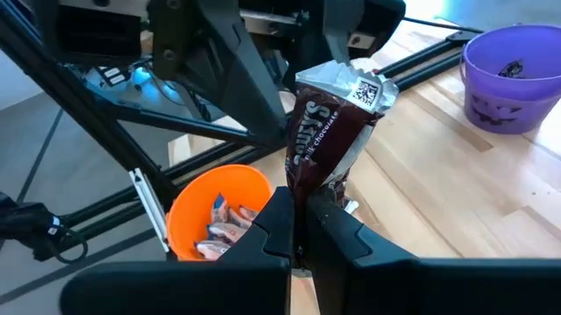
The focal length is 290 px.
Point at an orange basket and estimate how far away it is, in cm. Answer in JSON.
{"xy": [234, 180], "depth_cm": 43.5}
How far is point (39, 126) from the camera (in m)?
3.204
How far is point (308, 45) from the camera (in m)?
0.150
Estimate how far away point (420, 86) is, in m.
0.587
